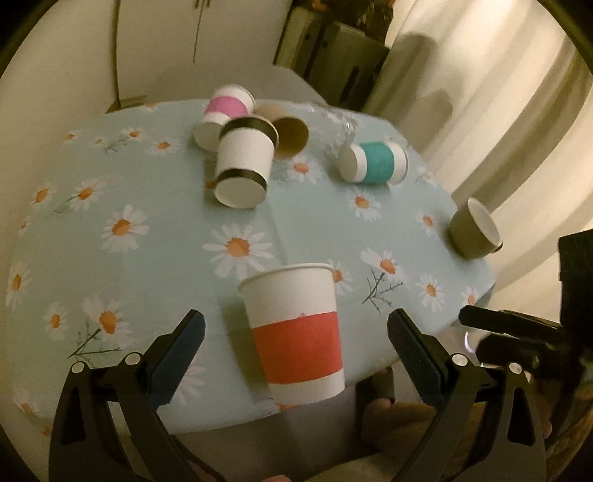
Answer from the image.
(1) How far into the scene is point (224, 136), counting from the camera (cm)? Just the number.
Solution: 22.5
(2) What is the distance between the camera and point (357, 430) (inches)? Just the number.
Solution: 19.0
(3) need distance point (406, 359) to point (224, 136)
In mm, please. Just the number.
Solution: 259
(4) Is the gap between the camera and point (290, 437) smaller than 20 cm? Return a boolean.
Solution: False
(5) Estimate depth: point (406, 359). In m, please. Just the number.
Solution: 0.087
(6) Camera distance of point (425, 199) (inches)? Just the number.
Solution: 14.6
